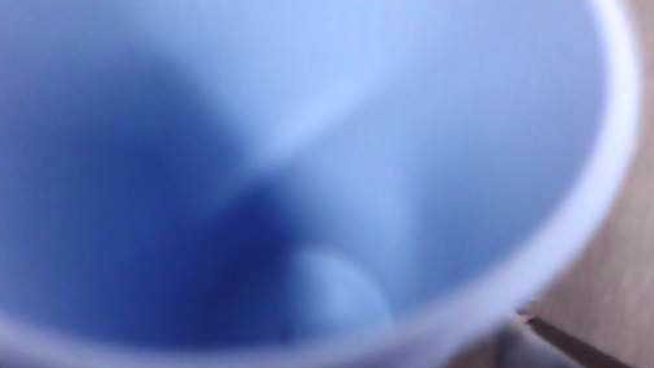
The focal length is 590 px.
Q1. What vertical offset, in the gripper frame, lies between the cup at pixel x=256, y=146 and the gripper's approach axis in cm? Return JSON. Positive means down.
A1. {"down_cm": -3.5}

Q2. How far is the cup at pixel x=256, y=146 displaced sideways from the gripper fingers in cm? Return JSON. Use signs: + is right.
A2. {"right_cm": -0.8}

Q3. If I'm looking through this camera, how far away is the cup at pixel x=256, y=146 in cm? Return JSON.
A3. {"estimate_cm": 13.2}

